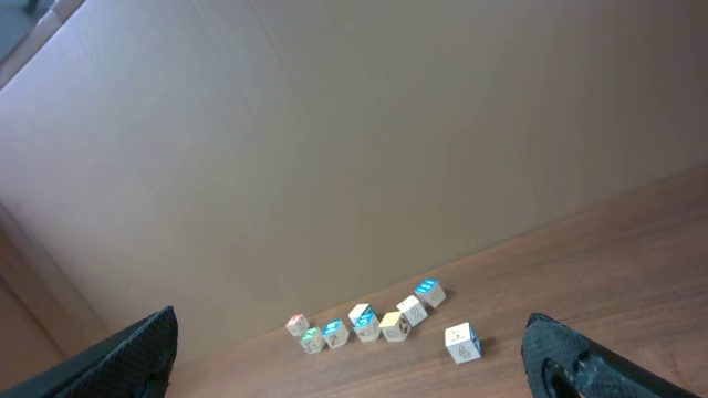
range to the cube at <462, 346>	40.8 centimeters.
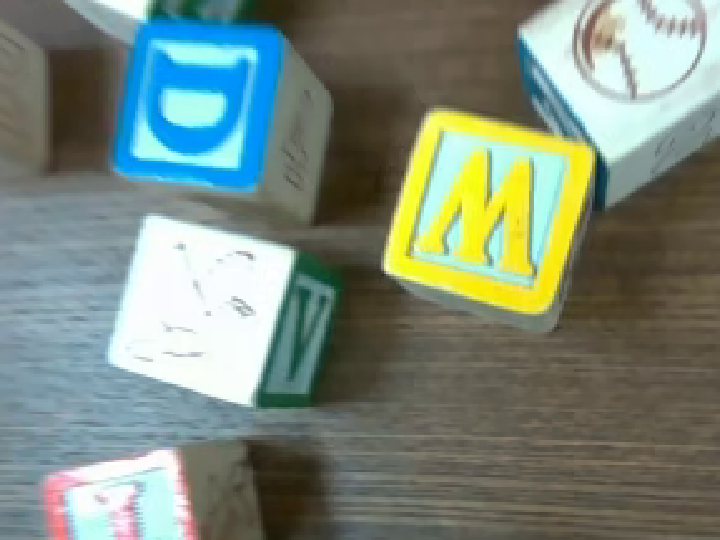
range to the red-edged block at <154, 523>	14.9 centimeters.
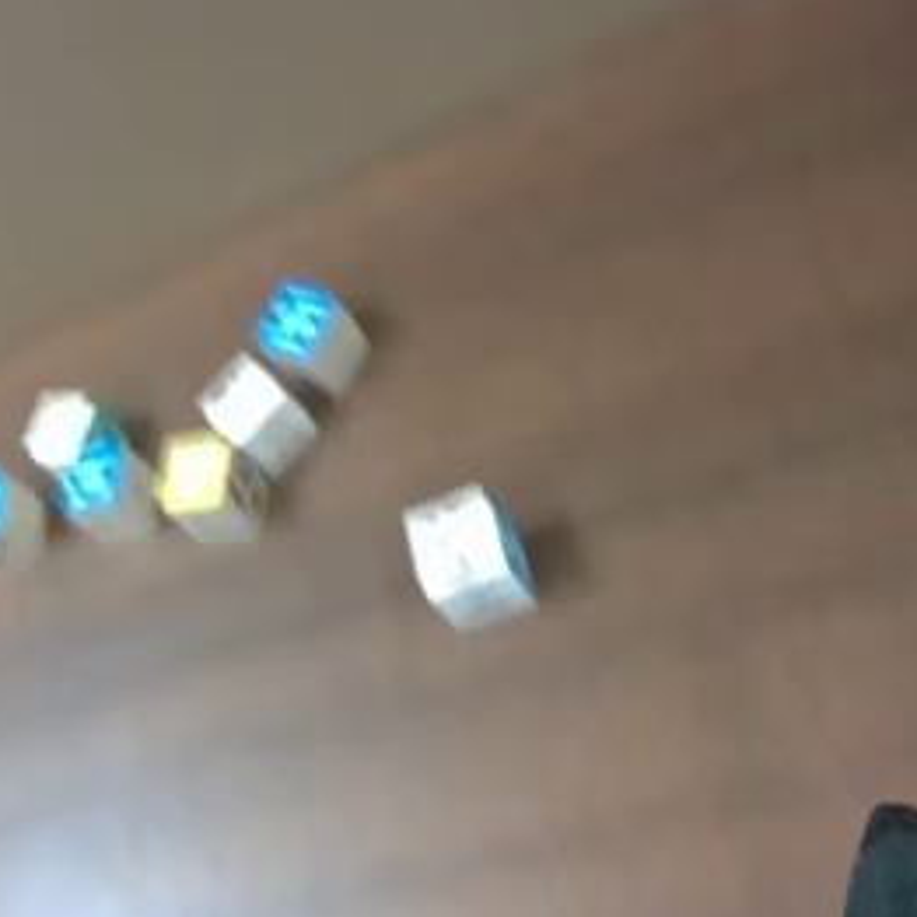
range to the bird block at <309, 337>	47.7 centimeters.
